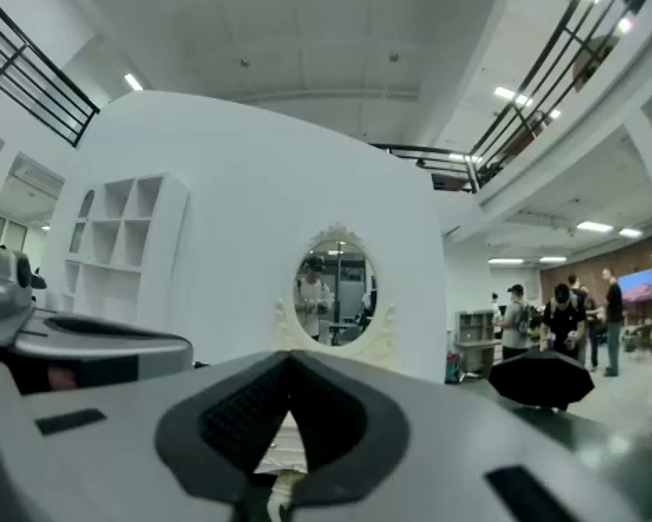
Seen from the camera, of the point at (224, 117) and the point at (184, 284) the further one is the point at (224, 117).
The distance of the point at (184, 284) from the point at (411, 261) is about 52.2 inches.
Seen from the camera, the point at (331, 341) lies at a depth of 42.1 inches.
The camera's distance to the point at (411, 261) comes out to 44.6 inches.
